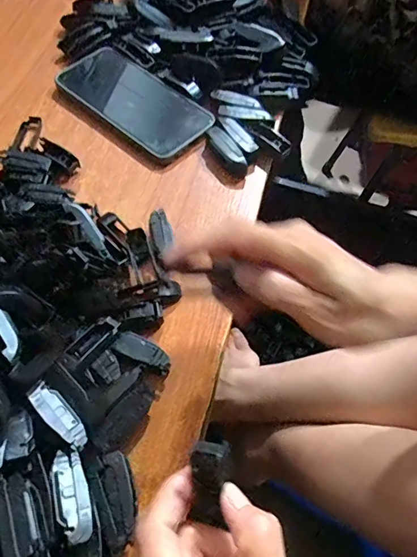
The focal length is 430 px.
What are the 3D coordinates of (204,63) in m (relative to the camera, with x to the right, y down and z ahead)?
(-0.004, -0.216, 0.439)

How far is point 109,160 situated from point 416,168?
0.57 meters

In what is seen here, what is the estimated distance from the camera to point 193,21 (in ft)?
1.63

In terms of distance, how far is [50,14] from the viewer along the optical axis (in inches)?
20.66

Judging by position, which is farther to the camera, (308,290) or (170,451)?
(170,451)

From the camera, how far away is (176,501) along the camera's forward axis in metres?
0.20

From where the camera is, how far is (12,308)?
0.26 metres

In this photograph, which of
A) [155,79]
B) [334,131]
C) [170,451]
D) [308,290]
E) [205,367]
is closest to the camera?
[308,290]

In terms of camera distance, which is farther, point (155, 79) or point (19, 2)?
point (19, 2)

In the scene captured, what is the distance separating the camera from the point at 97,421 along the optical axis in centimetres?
27.0

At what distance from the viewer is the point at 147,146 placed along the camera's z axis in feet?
1.33

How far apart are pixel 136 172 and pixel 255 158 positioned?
0.11 m

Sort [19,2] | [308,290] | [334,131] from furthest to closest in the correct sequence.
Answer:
[334,131]
[19,2]
[308,290]

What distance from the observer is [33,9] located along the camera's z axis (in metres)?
0.53

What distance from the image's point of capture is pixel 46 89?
17.74 inches

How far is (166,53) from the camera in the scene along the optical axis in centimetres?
45.8

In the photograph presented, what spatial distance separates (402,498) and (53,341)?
0.26 metres

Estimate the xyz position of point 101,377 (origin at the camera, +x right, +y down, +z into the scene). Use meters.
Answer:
(-0.070, 0.065, 0.286)

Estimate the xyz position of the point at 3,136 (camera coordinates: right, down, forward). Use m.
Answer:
(-0.197, -0.135, 0.417)

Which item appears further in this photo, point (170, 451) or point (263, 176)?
point (263, 176)

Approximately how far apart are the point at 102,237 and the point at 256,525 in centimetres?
23.4

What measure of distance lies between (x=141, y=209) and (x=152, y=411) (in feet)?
0.58

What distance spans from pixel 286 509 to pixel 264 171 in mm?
358
